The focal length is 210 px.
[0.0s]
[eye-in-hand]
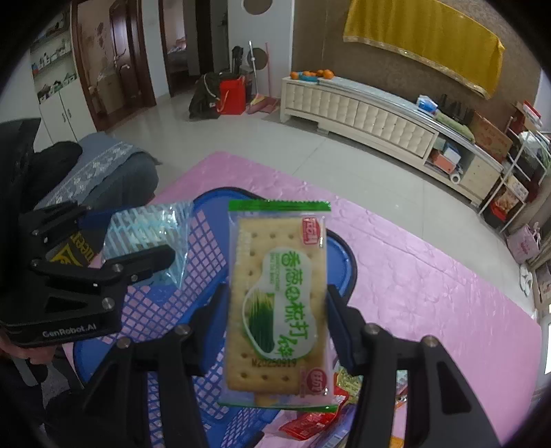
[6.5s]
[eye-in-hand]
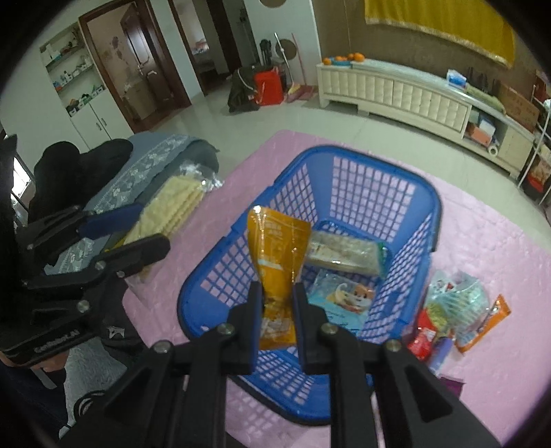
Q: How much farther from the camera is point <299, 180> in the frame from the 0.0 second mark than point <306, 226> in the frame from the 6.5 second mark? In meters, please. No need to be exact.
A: 0.29 m
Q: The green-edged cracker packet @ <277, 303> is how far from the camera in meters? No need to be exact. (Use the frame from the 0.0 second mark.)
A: 0.10 m
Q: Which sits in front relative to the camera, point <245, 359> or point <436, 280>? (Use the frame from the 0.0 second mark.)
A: point <245, 359>
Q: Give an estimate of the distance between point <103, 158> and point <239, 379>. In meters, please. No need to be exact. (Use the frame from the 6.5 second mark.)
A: 0.82 m
